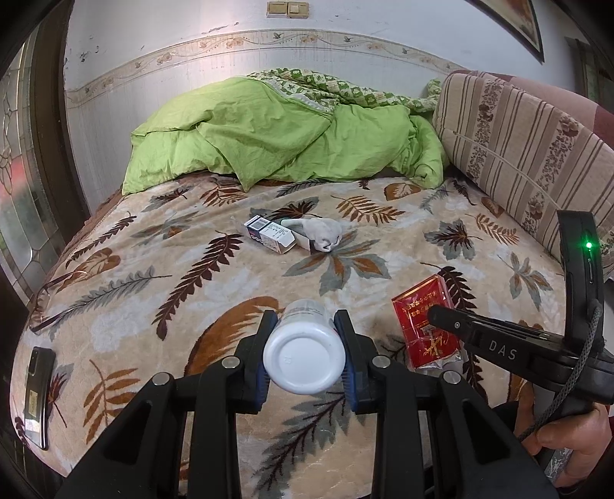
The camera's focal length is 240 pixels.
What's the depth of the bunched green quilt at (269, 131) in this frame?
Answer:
The distance between the lens and the bunched green quilt at (269, 131) is 57.2 cm.
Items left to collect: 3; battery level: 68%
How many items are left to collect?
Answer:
3 items
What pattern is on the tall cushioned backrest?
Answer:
It has stripes with floral motifs running between them.
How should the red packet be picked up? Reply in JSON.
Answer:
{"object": "red packet", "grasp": "pinch an edge", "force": "light", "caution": "avoid squeezing or tearing it"}
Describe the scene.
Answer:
A gripper holds a white bottle above a bed or couch covered with a patterned sheet. A small box, a red packet, a phone-like device and a whitish crumpled item lie on it, with a bundled green cover at the back. A hand at the right holds part of the black device.
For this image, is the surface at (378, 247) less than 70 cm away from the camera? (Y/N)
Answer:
Y
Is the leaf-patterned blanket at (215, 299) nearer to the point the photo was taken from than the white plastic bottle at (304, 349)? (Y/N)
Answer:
N
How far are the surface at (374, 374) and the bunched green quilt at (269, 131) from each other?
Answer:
Measured point to point, the surface at (374, 374) and the bunched green quilt at (269, 131) are 64.0 cm apart.
